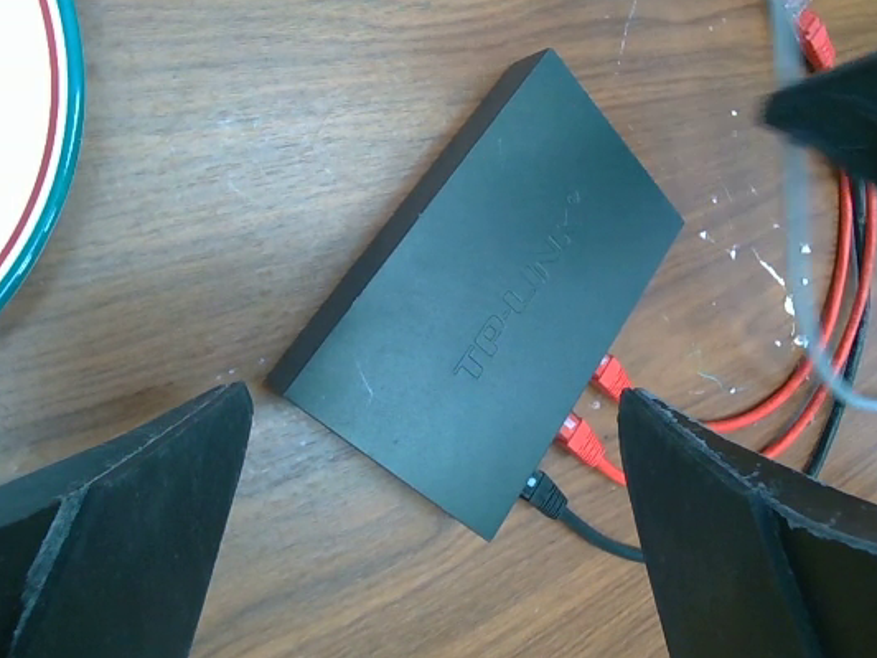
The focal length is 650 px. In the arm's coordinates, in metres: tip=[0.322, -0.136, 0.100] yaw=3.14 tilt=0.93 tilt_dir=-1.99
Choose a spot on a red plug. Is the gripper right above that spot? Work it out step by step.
Red plug: at (609, 380)
Going straight down, the gripper lands at: (340, 367)
Offset right in the picture ≈ 0.124 m
Offset up in the picture ≈ -0.015 m
Picture right, in the arm's axes = (cos(yaw), sin(yaw)) = (cos(3.14), sin(3.14)) = (-1.000, 0.002)
Picture up, in the arm's axes = (-sin(yaw), cos(yaw)) = (-0.002, -1.000)
Move = offset right × picture right + offset up × picture up = 0.124 × (-1.000, 0.002) + (-0.015) × (-0.002, -1.000) = (-0.124, 0.015) m
Target = tip + move = (0.322, -0.136) + (-0.124, 0.015) = (0.198, -0.121) m
Distance to move = √((-0.124)² + 0.015²) = 0.125 m
Lined up (within 0.02 m)? 0.125 ≥ 0.02, so no
